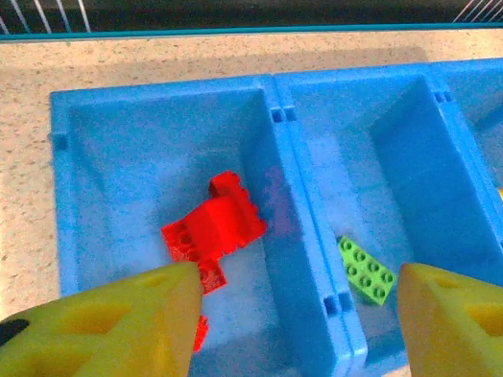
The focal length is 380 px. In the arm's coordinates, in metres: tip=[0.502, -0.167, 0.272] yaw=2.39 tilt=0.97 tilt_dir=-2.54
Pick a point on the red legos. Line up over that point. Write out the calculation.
Red legos: pixel (216, 223)
Going straight down, the gripper lands at: (206, 316)
Offset right in the image ≈ -0.005 m (measured parallel to the ground, though from here the point appears right of the landing spot)
Offset up in the image ≈ 0.064 m
Image right, in the arm's axes = (cos(yaw), sin(yaw)) = (cos(2.39), sin(2.39)) = (-0.731, 0.683)
Image up, in the arm's axes = (-sin(yaw), cos(yaw)) = (-0.683, -0.731)
Move = offset right × image right + offset up × image up = -0.005 × (-0.731, 0.683) + 0.064 × (-0.683, -0.731) = (-0.040, -0.050) m
Target = tip + move = (0.502, -0.167) + (-0.040, -0.050) = (0.462, -0.217) m
Distance to move = √((-0.040)² + (-0.050)²) = 0.064 m
Lined up before the move (within 0.02 m)? 0.064 ≥ 0.02, so no
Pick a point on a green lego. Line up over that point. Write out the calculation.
Green lego: pixel (367, 269)
Going straight down, the gripper lands at: (206, 316)
Offset right in the image ≈ 0.138 m
Offset up in the image ≈ 0.041 m
Image right, in the arm's axes = (cos(yaw), sin(yaw)) = (cos(2.39), sin(2.39)) = (-0.731, 0.683)
Image up, in the arm's axes = (-sin(yaw), cos(yaw)) = (-0.683, -0.731)
Move = offset right × image right + offset up × image up = 0.138 × (-0.731, 0.683) + 0.041 × (-0.683, -0.731) = (-0.129, 0.064) m
Target = tip + move = (0.502, -0.167) + (-0.129, 0.064) = (0.373, -0.103) m
Distance to move = √((-0.129)² + 0.064²) = 0.144 m
Lined up before the move (within 0.02 m)? 0.144 ≥ 0.02, so no
